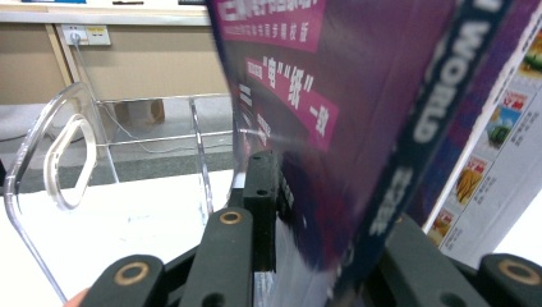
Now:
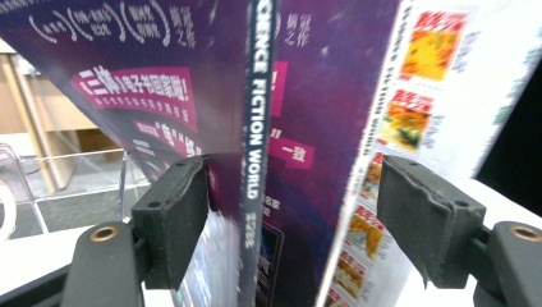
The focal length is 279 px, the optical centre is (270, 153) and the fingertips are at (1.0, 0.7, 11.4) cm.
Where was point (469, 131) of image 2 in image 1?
out of view
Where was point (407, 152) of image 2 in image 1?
[532, 80]
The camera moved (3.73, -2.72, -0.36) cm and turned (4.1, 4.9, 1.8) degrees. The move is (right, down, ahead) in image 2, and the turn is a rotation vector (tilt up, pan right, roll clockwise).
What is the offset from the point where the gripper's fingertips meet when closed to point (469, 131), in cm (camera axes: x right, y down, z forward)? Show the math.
In image 1: out of view, so can't triangulate
Depth ≈ 12.0 cm
Right of the camera ≈ 8.7 cm
Down from the camera ≈ -1.0 cm
From the fingertips = (right, down, depth) - fingertips = (8.7, -1.0, 12.0) - (1.0, 0.7, 11.4) = (7.7, -1.7, 0.6) cm
Is that point where the fingertips would close? no
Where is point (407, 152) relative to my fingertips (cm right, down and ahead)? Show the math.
In image 1: (532, 80)
Lens distortion: small
Without the rotation = (532, 80) rotated by (-4.1, -4.9, -1.8) degrees = (485, 98)
Shift in x = 485 - 407 = 78 px
Pixels from centre = 485 - 270 = 215 px
Depth = (focal length * move right - pixels from centre * move ahead) / shift = (279 * 3.73 - 215 * (-0.36)) / 78 = (1040.67 - (-77.4)) / 78 = 1118.07 / 78 = 14.3 cm
Right of the camera = (x - centre x) * depth / focal length = (407 - 270) * 14.3 / 279 = 7.0 cm
Down from the camera = (y - centre y) * depth / focal length = (152 - 153) * 14.3 / 279 = -0.1 cm
From the fingertips = (right, down, depth) - fingertips = (7.0, -0.1, 14.3) - (1.0, 0.7, 11.4) = (6.0, -0.8, 2.9) cm
Is that point where the fingertips would close? no
